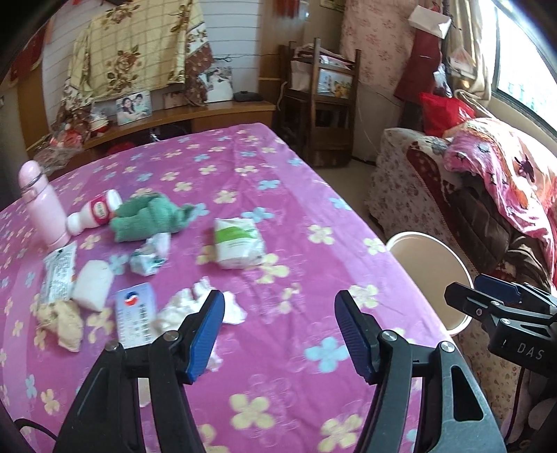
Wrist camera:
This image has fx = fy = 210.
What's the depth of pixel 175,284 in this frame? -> 21.8 centimetres
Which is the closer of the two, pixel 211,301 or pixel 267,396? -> pixel 211,301
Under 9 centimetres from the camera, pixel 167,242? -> no
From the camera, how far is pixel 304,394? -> 14.9 centimetres
